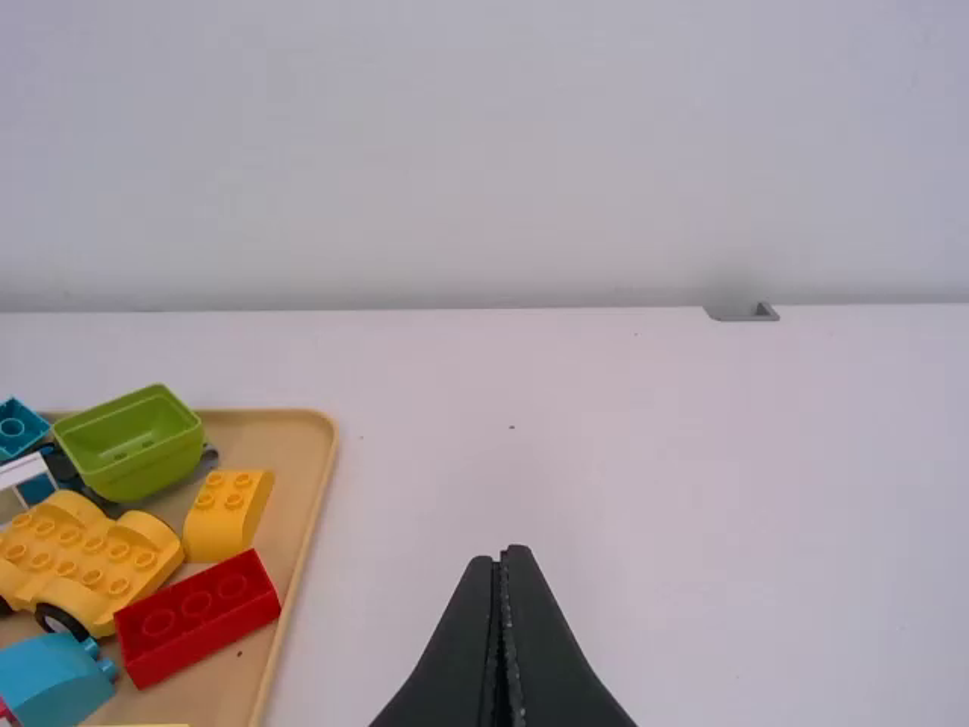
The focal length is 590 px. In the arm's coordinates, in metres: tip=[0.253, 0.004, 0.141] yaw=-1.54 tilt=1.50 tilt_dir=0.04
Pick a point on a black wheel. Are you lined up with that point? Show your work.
Black wheel: pixel (61, 621)
Where the gripper would land if lowered straight down: below the picture
Offset right in the picture ≈ -0.197 m
Offset up in the picture ≈ 0.104 m
Picture right, in the arm's axes = (cos(yaw), sin(yaw)) = (cos(-1.54), sin(-1.54)) = (0.031, -1.000)
Picture up, in the arm's axes = (-sin(yaw), cos(yaw)) = (1.000, 0.031)
Move = offset right * picture right + offset up * picture up = -0.197 * (0.031, -1.000) + 0.104 * (1.000, 0.031) = (0.098, 0.200) m
Target = tip + move = (0.253, 0.004) + (0.098, 0.200) = (0.351, 0.204) m
Distance to move = sqrt(0.098^2 + 0.200^2) = 0.223 m
Lined up (within 0.02 m)? 0.223 >= 0.02, so no
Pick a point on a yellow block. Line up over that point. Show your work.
Yellow block: pixel (221, 518)
Where the gripper would land if lowered straight down: below the picture
Offset right in the picture ≈ -0.150 m
Offset up in the picture ≈ 0.169 m
Picture right, in the arm's axes = (cos(yaw), sin(yaw)) = (cos(-1.54), sin(-1.54)) = (0.031, -1.000)
Picture up, in the arm's axes = (-sin(yaw), cos(yaw)) = (1.000, 0.031)
Move = offset right * picture right + offset up * picture up = -0.150 * (0.031, -1.000) + 0.169 * (1.000, 0.031) = (0.164, 0.155) m
Target = tip + move = (0.253, 0.004) + (0.164, 0.155) = (0.417, 0.159) m
Distance to move = sqrt(0.164^2 + 0.155^2) = 0.226 m
Already lined up (within 0.02 m)? 0.226 >= 0.02, so no
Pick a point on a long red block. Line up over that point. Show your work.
Long red block: pixel (197, 614)
Where the gripper would land if lowered straight down: below the picture
Offset right in the picture ≈ -0.138 m
Offset up in the picture ≈ 0.109 m
Picture right, in the arm's axes = (cos(yaw), sin(yaw)) = (cos(-1.54), sin(-1.54)) = (0.031, -1.000)
Picture up, in the arm's axes = (-sin(yaw), cos(yaw)) = (1.000, 0.031)
Move = offset right * picture right + offset up * picture up = -0.138 * (0.031, -1.000) + 0.109 * (1.000, 0.031) = (0.105, 0.141) m
Target = tip + move = (0.253, 0.004) + (0.105, 0.141) = (0.358, 0.145) m
Distance to move = sqrt(0.105^2 + 0.141^2) = 0.176 m
Already lined up (within 0.02 m)? 0.176 >= 0.02, so no
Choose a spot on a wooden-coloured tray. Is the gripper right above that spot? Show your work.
Wooden-coloured tray: pixel (297, 470)
Where the gripper would land if lowered straight down: below the picture
Offset right in the picture ≈ -0.130 m
Offset up in the picture ≈ 0.229 m
Picture right, in the arm's axes = (cos(yaw), sin(yaw)) = (cos(-1.54), sin(-1.54)) = (0.031, -1.000)
Picture up, in the arm's axes = (-sin(yaw), cos(yaw)) = (1.000, 0.031)
Move = offset right * picture right + offset up * picture up = -0.130 * (0.031, -1.000) + 0.229 * (1.000, 0.031) = (0.225, 0.137) m
Target = tip + move = (0.253, 0.004) + (0.225, 0.137) = (0.478, 0.141) m
Distance to move = sqrt(0.225^2 + 0.137^2) = 0.263 m
Lined up (within 0.02 m)? 0.263 >= 0.02, so no
